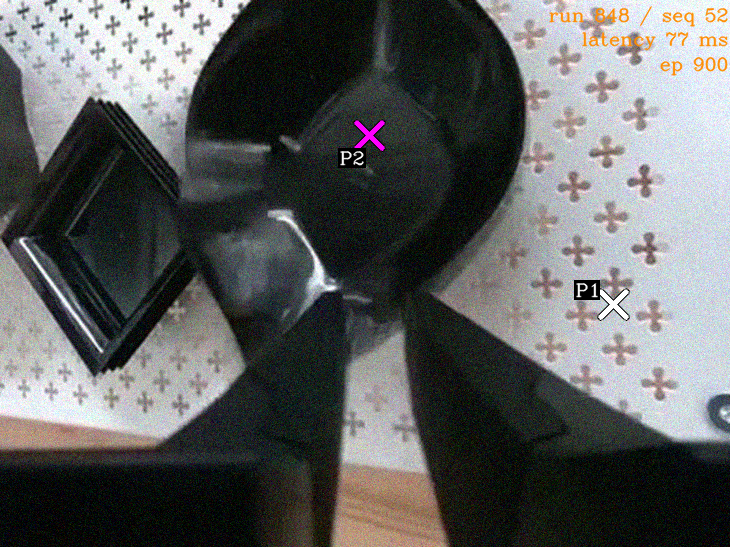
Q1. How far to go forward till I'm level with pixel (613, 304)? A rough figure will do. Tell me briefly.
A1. Still 32 mm.

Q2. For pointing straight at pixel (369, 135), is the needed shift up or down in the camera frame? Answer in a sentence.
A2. Move up in the image.

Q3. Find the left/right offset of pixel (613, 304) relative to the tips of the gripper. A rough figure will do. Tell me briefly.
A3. For pixel (613, 304): 58 mm to the right.

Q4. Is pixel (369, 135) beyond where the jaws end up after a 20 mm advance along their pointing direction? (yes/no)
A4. yes

